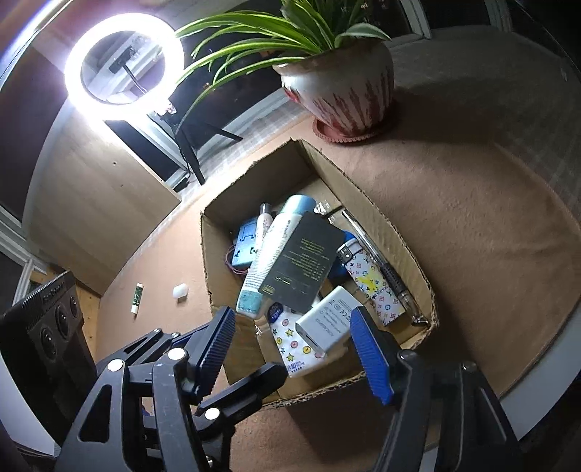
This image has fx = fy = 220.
Between the potted plant at (345, 91) and the lip balm stick at (136, 298), the lens is nearest to the potted plant.
Between the open cardboard box at (382, 220) and point (269, 371), the lens is nearest to point (269, 371).
Between the blue cap at (300, 204) and the white patterned pack at (294, 348), the lens is nearest to the white patterned pack.
Between point (166, 188) and the white USB charger at (328, 319), the lens is nearest to the white USB charger at (328, 319).
Between point (291, 391) and point (179, 241), the lens is nearest to point (291, 391).
Between point (388, 100) and point (445, 249), the lens is nearest to point (445, 249).
The z-distance from the camera to the black card at (304, 269) is 0.21 m.
